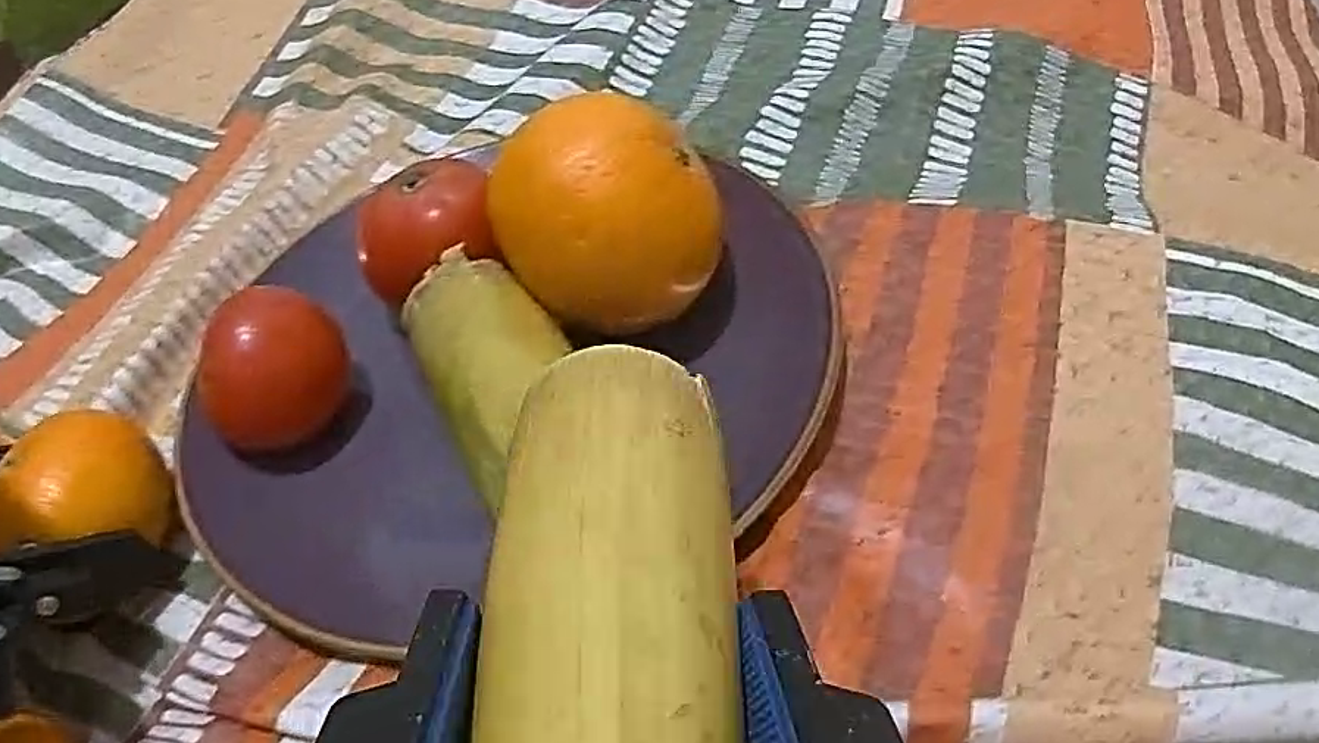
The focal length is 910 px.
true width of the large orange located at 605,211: 2.3 in.
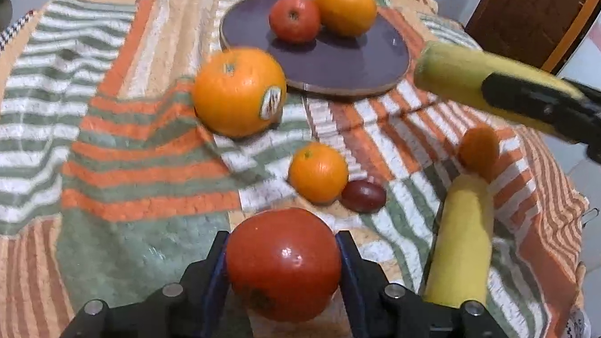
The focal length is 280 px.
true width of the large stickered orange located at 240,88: 2.4 in.
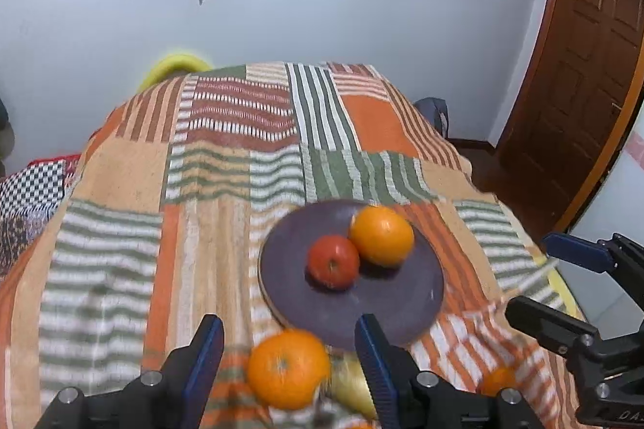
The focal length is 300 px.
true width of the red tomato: 1.9 in.
